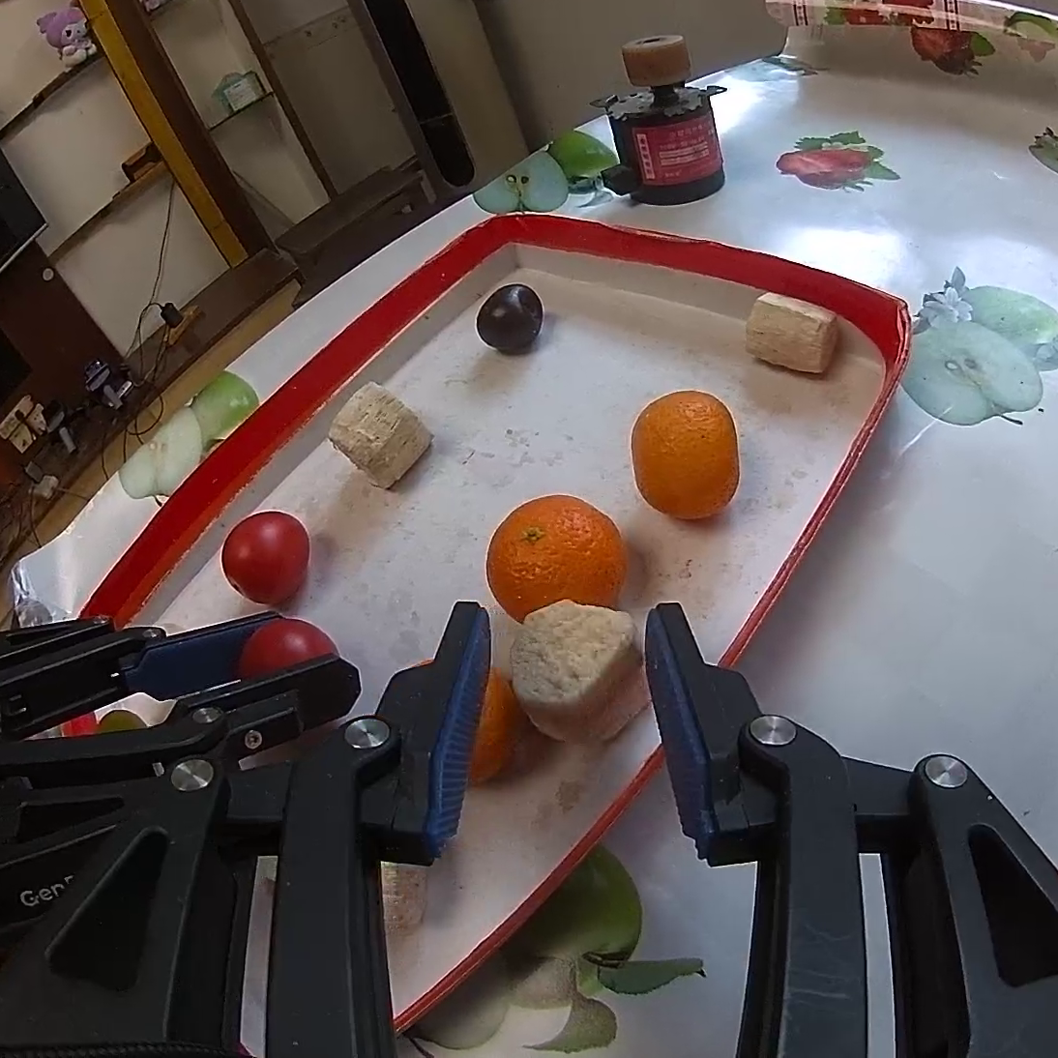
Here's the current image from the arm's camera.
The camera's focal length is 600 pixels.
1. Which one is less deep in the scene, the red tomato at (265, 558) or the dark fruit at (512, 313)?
The red tomato.
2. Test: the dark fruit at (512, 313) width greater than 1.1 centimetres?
Yes.
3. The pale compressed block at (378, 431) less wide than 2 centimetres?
No.
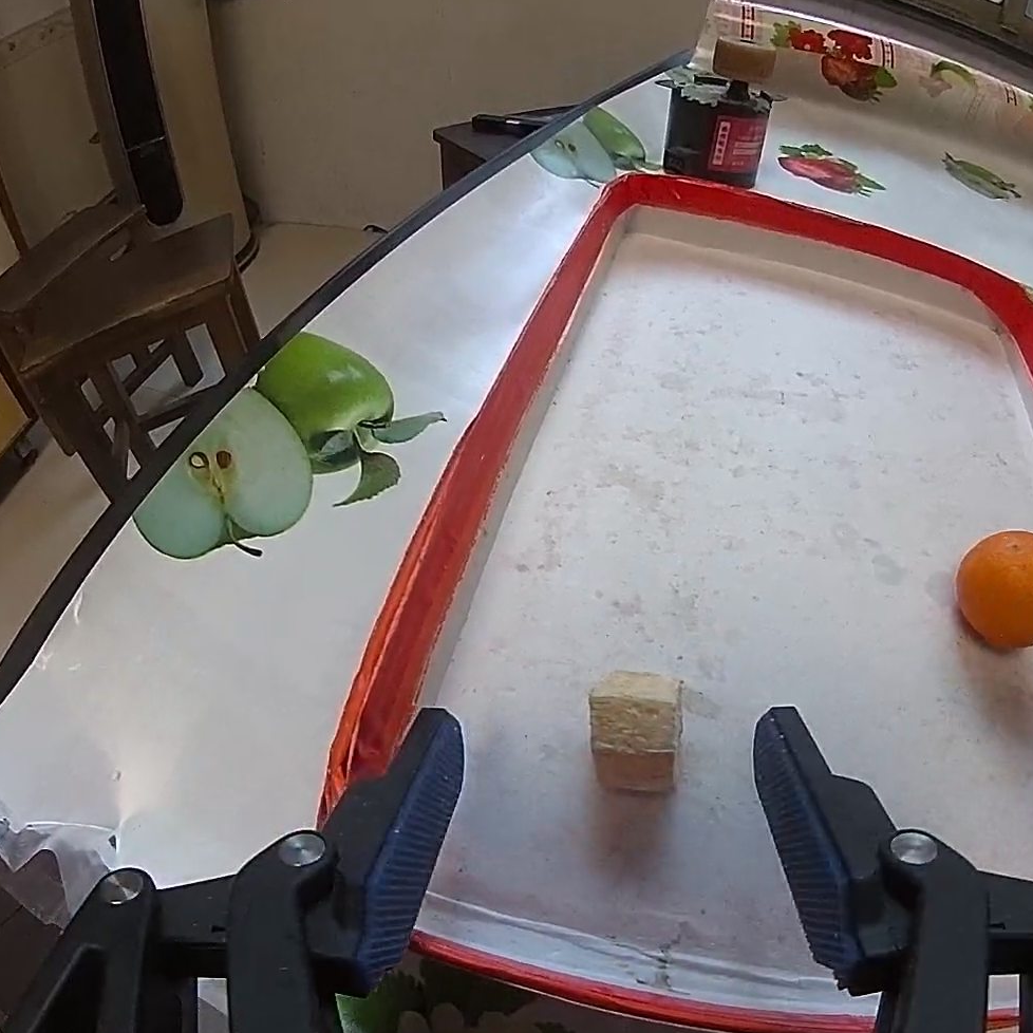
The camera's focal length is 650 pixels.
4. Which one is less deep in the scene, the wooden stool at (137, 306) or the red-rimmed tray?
The red-rimmed tray.
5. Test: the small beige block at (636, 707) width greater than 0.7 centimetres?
Yes.
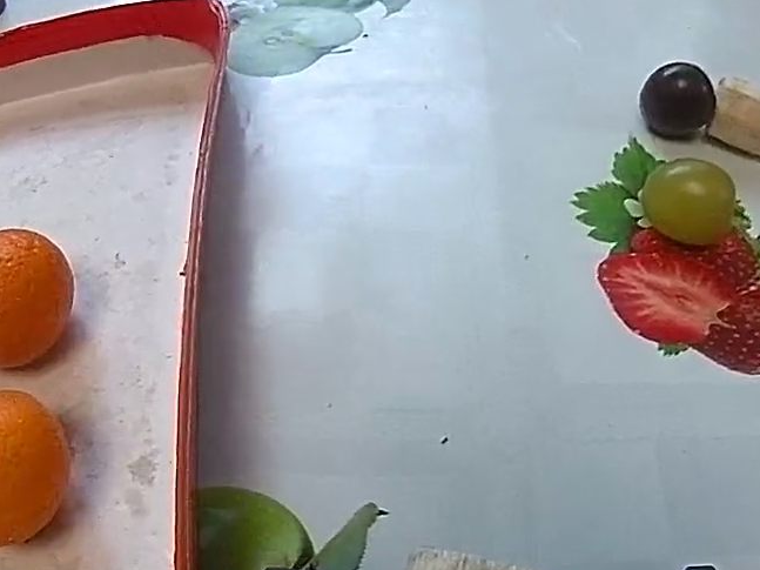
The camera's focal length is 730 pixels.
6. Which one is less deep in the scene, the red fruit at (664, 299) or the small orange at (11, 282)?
The small orange.
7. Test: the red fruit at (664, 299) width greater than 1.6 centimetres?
Yes.
